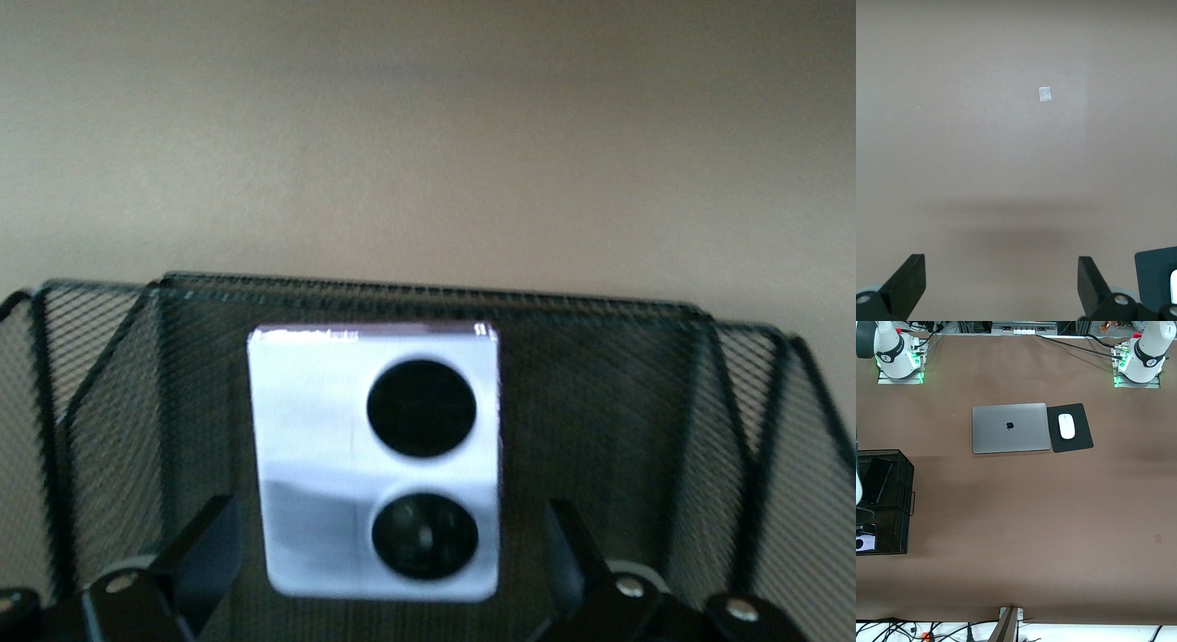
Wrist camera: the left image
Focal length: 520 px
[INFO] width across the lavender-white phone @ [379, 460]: 0.07m
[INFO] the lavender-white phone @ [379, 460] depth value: 0.15m
